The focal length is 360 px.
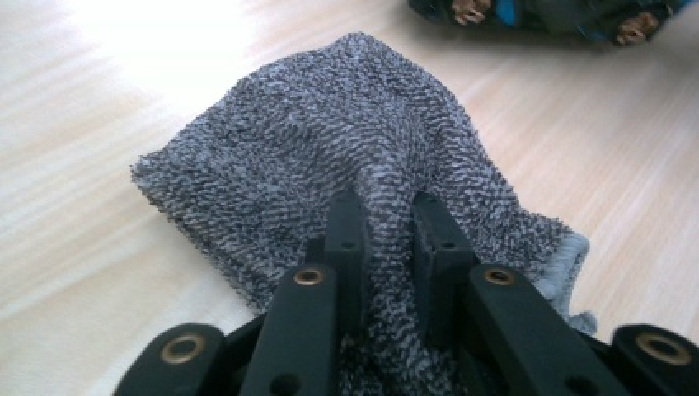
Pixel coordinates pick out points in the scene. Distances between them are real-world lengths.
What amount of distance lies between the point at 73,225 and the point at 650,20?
27.6 cm

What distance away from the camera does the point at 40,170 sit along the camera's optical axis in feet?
0.448

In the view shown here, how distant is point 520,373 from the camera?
0.163 ft

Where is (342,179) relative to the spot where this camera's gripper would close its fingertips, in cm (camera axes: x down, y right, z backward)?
(-1.3, -1.2, 0.7)

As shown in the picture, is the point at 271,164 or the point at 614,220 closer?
the point at 271,164

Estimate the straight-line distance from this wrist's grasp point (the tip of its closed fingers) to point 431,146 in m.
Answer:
0.031

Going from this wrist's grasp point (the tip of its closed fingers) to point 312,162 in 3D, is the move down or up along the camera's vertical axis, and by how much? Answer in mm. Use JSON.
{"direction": "up", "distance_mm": 19}

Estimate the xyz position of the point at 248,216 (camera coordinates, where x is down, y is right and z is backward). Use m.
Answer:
(0.005, -0.030, -0.104)

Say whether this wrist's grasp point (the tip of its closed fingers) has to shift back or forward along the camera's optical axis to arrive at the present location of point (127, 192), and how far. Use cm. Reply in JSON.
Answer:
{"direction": "forward", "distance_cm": 2.1}

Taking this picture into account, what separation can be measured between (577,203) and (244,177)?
13.3 centimetres

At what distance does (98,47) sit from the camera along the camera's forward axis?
6.83 inches

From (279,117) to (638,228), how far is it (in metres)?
0.148

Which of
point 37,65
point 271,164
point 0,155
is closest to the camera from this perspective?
point 271,164

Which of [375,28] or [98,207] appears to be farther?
[375,28]

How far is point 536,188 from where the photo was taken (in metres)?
0.150

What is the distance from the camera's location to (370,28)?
0.648ft

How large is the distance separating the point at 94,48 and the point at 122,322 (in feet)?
0.454

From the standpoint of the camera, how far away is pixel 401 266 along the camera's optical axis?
9.0 cm

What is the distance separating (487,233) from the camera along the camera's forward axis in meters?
0.104

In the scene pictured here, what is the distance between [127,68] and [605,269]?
0.222m

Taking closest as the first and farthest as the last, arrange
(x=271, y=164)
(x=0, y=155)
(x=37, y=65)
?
(x=271, y=164) < (x=0, y=155) < (x=37, y=65)

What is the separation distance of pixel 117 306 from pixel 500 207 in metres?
0.124

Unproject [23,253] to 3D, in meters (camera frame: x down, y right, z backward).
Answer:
(0.018, -0.110, -0.120)

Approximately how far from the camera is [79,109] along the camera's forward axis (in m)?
0.153

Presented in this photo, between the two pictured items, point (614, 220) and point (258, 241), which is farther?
point (614, 220)

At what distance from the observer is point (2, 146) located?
0.463 ft

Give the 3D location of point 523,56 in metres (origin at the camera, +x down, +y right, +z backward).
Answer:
(-0.078, 0.095, -0.195)
